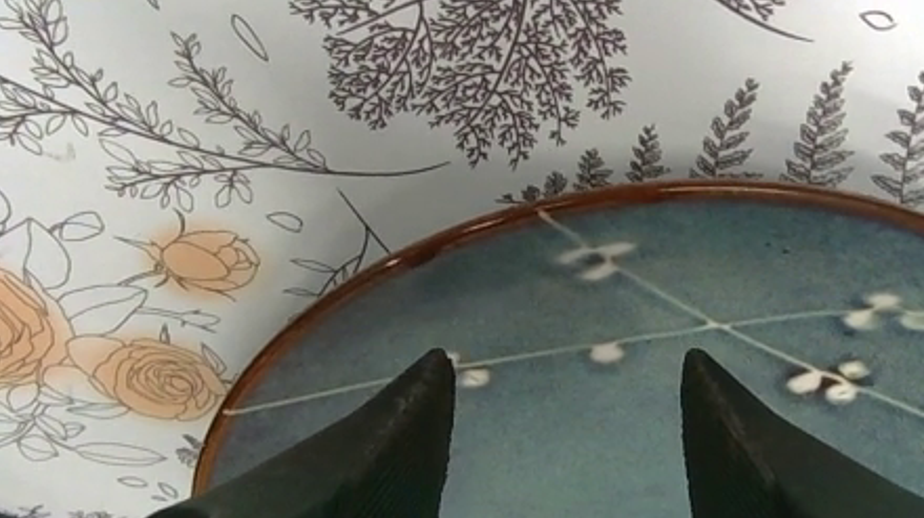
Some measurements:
The fingertips would come level with the round teal glazed plate near x=891, y=334 after a forward move of 0.023 metres.
The lateral shift required before the jaws line up with the round teal glazed plate near x=891, y=334 is 0.072 metres right.
